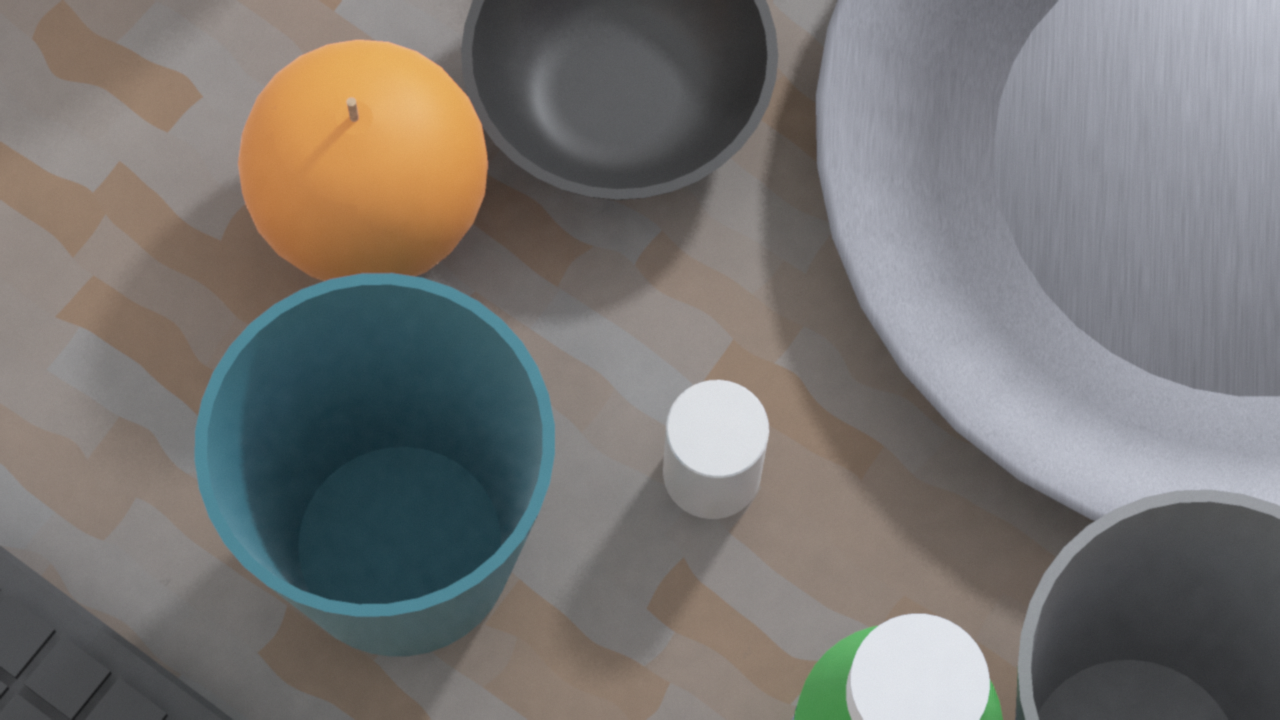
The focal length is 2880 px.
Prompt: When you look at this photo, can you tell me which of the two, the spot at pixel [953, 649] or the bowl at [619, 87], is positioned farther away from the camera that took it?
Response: The bowl at [619, 87]

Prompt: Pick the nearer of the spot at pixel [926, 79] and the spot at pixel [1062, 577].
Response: The spot at pixel [1062, 577]

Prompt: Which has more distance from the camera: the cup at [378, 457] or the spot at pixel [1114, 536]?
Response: The cup at [378, 457]

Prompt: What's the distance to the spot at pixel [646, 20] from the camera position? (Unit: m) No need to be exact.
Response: 0.83 metres

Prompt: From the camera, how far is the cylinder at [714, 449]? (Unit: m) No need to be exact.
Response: 0.75 metres

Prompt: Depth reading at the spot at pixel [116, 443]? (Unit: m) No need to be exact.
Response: 0.79 metres

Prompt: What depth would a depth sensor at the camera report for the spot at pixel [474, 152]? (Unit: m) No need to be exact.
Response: 0.77 metres

